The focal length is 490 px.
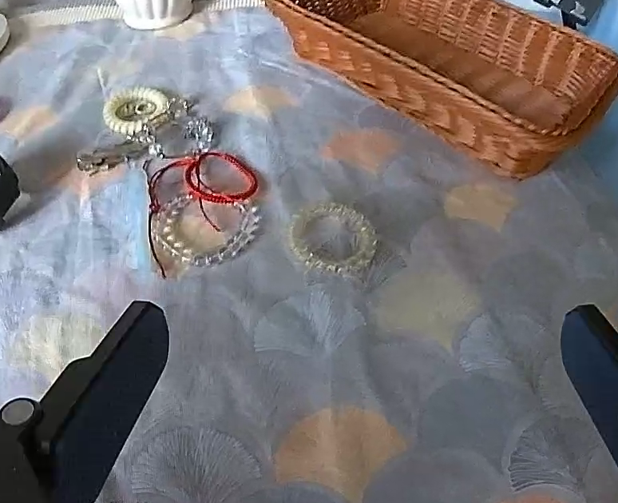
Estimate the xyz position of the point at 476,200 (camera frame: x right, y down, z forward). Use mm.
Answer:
(112, -33, 316)

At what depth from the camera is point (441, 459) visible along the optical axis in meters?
0.205

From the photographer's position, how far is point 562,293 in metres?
0.266

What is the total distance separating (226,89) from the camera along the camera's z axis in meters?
0.384

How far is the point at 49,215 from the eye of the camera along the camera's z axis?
0.288 metres

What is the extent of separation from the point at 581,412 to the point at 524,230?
0.422 ft

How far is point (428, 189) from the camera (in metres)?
0.320

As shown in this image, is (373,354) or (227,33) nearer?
(373,354)

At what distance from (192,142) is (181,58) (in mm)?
125

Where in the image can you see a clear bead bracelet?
(207, 232)

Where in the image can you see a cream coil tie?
[137, 110]

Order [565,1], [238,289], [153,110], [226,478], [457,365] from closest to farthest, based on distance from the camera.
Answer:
1. [226,478]
2. [457,365]
3. [238,289]
4. [153,110]
5. [565,1]

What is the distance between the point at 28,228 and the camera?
0.919 feet

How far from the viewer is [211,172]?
32.1 cm

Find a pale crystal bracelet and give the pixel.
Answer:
(333,240)

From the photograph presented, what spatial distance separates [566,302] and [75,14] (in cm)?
54.1

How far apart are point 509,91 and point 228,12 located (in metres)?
0.296

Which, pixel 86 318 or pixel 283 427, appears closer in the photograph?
pixel 283 427

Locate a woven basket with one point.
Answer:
(443,60)

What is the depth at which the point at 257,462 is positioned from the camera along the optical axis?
205mm

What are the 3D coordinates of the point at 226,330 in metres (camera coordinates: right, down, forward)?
(-0.042, 0.041, 0.247)
